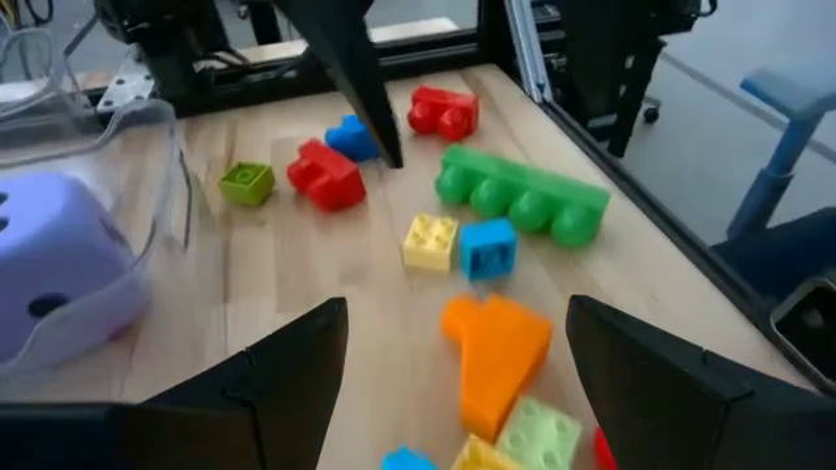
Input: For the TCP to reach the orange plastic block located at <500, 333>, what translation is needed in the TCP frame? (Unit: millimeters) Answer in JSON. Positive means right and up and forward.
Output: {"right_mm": 30, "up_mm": -64, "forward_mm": 91}
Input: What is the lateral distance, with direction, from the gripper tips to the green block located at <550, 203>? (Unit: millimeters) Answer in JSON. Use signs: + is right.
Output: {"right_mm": 79}
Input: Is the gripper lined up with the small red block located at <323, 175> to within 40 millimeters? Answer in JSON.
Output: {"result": false}
